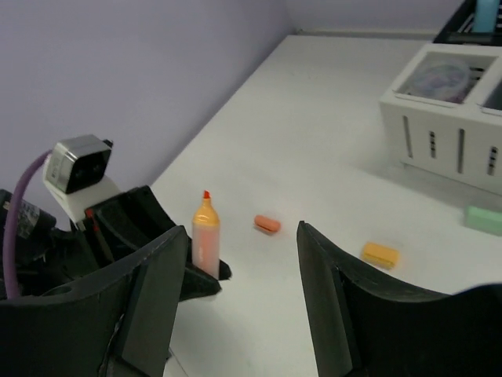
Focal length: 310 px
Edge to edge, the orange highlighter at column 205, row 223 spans 2.3 cm.
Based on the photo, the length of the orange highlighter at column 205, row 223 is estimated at 6.9 cm.
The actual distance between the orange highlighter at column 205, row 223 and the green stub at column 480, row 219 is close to 31.3 cm.
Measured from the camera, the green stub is 35.0 cm away.
